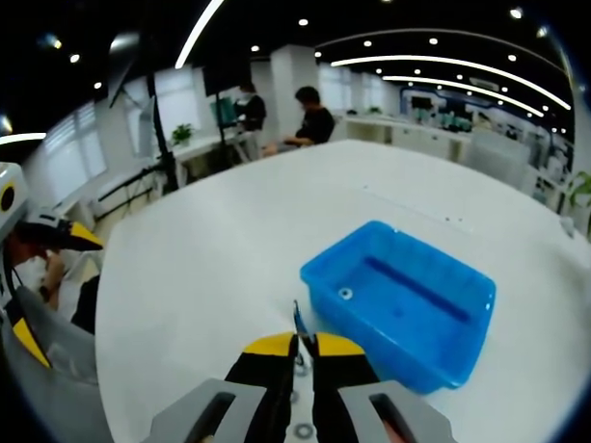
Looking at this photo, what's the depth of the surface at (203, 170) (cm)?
233.8 cm
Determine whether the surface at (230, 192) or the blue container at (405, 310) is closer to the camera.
The blue container at (405, 310)
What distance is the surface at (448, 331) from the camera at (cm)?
14.1 cm
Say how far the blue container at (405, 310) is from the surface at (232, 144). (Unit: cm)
218.0 cm
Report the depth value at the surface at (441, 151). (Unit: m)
1.731 m
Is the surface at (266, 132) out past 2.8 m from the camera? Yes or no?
Yes
